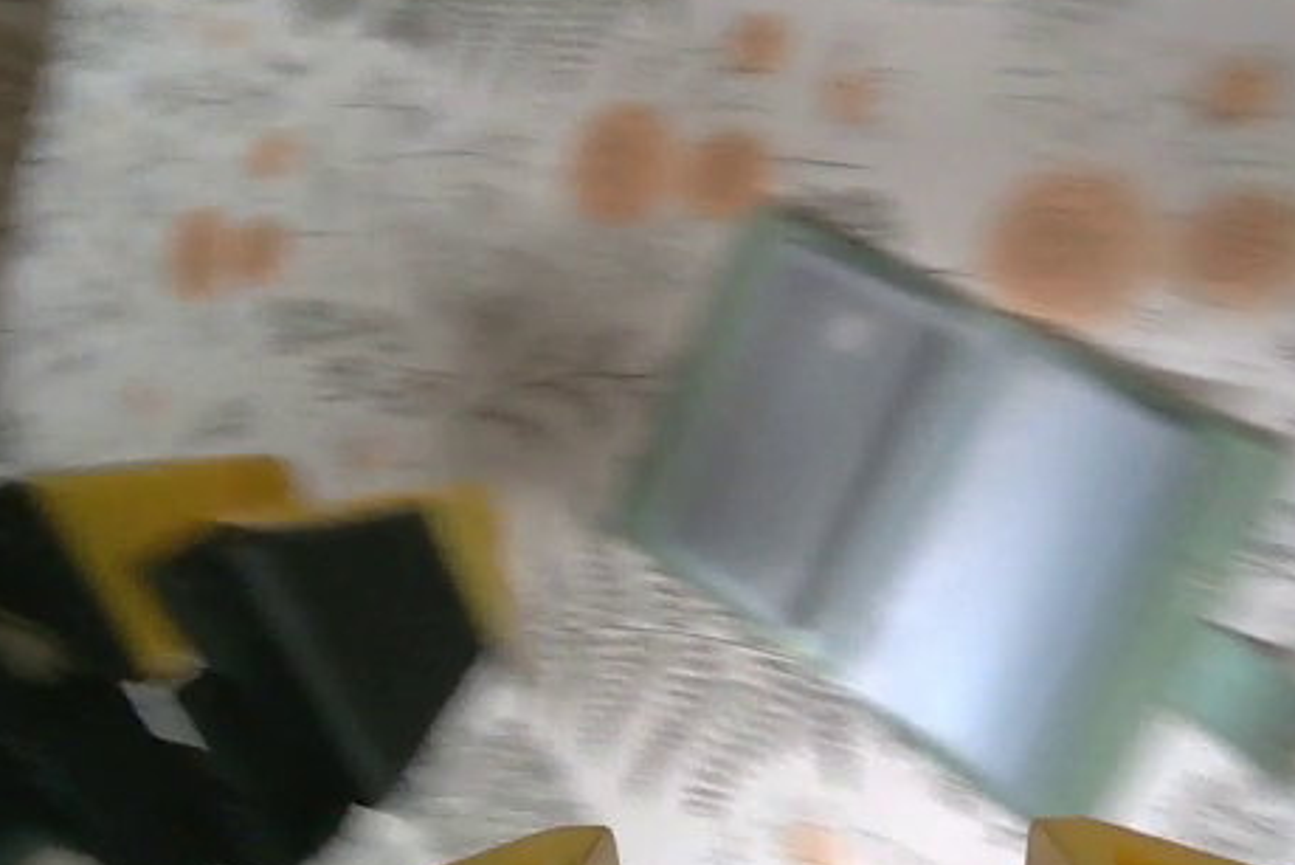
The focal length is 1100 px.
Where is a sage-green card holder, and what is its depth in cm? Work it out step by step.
Location: (961, 508)
Endpoints: (908, 734), (1090, 350)
Span in pixels = sqrt((1090 - 908)**2 + (734 - 350)**2) = 425 px
True span ~ 10.6 cm
Distance from the camera = focal length * true span / span in pixels = 1100 * 10.6 / 425 = 27.4 cm
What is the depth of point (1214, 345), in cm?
25.3
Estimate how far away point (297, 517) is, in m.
0.21
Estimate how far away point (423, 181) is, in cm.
38.5
